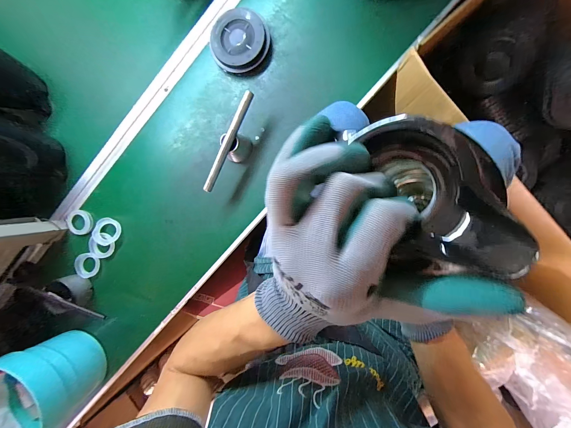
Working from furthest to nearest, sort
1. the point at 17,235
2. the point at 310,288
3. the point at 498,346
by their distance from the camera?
the point at 17,235 → the point at 498,346 → the point at 310,288

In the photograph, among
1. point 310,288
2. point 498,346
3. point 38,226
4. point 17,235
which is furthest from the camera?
point 38,226

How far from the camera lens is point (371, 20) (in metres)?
0.506

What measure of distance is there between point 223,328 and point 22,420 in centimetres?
64.0

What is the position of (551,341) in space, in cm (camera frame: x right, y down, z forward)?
(46.0, 22.0, 44.0)

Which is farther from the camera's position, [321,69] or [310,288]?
[321,69]

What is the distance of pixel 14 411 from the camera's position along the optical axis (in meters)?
0.530

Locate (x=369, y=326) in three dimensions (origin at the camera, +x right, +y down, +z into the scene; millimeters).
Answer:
(133, 180, 407)

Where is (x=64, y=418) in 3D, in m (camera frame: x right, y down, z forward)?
(-0.504, 0.467, 0.581)

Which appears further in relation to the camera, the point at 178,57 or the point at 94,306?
the point at 94,306

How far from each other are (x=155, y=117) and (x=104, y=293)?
1.460 ft

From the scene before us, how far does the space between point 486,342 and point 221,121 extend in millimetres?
678

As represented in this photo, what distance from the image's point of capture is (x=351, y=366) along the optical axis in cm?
31.3

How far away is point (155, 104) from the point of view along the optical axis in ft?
1.842

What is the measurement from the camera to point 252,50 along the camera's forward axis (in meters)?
0.502

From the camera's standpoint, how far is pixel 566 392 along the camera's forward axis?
0.407 metres

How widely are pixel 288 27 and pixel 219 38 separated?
139 millimetres

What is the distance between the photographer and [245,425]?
0.213 m

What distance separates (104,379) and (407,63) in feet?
3.162

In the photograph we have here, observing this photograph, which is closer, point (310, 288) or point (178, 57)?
point (310, 288)

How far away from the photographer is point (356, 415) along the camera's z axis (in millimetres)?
242

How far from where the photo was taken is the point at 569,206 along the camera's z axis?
54.6cm

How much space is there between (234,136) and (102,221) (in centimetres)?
36.7
